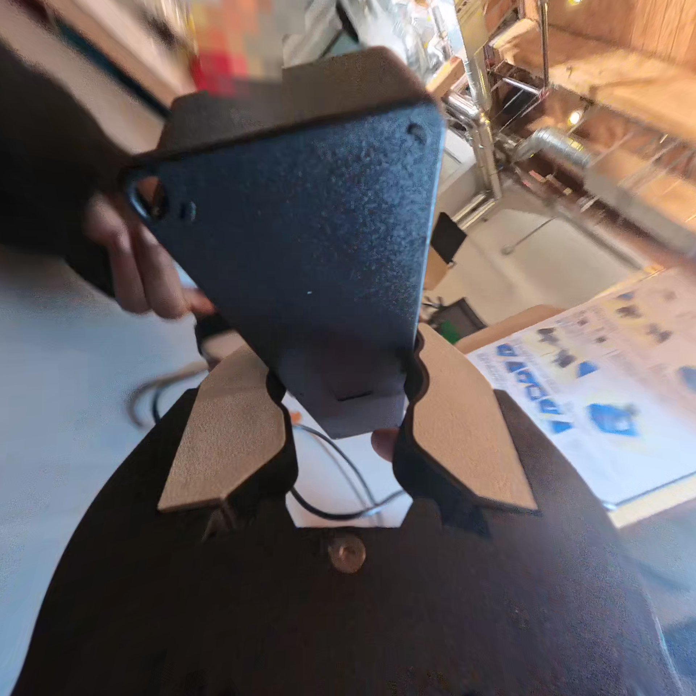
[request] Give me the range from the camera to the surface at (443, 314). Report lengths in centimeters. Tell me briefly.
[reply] About 320.7 centimeters from the camera.
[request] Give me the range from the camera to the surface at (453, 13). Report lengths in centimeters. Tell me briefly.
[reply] About 291.7 centimeters from the camera.
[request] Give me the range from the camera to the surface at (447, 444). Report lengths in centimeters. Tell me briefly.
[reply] About 7.3 centimeters from the camera.
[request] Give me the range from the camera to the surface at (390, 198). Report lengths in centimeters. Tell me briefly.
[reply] About 5.1 centimeters from the camera.
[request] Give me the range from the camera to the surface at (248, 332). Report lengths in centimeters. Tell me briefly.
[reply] About 7.5 centimeters from the camera.
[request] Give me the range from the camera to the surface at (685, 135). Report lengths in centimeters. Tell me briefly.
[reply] About 235.1 centimeters from the camera.
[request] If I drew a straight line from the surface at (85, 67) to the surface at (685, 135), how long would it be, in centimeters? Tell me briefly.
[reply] Approximately 387.0 centimeters.
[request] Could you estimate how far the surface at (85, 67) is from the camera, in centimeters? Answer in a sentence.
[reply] It's roughly 43.9 centimeters from the lens.
